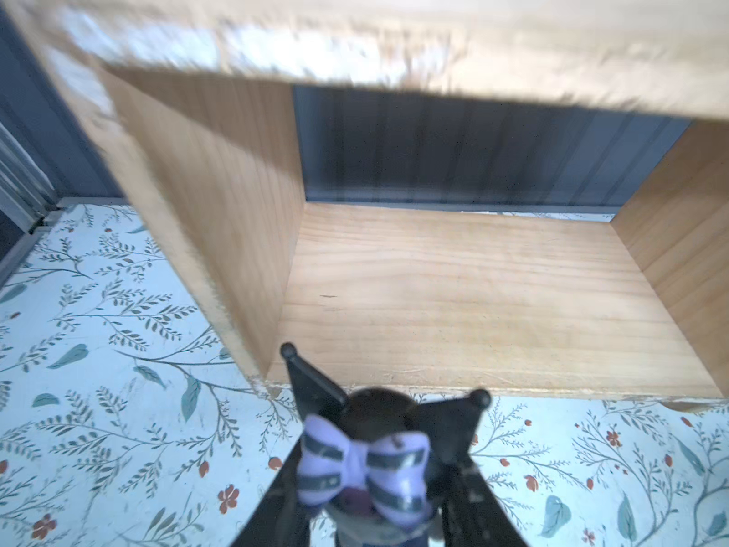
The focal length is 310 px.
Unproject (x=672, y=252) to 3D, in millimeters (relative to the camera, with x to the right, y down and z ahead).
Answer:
(300, -19, 286)

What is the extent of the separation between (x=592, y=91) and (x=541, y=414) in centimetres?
29.7

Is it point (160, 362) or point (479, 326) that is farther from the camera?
point (160, 362)

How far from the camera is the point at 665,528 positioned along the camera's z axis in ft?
0.79

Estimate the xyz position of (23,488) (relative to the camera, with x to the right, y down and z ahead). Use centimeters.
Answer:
(-26.4, 15.5, 24.9)

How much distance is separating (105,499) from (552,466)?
368mm

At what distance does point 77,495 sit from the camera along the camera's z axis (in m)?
0.25

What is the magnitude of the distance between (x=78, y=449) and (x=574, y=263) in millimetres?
490

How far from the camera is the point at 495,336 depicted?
266 mm

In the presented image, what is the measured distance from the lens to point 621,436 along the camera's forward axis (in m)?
0.28

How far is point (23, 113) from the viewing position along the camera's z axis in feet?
1.31

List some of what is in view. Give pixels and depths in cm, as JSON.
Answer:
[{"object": "held figurine", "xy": [365, 455], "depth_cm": 6.9}]

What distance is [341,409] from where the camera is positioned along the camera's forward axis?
8.3cm

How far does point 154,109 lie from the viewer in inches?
4.00

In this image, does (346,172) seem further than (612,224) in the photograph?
Yes

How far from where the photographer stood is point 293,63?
7.7cm

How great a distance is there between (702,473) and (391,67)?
415 millimetres

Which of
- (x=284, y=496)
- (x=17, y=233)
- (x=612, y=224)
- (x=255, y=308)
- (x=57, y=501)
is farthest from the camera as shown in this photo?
(x=17, y=233)
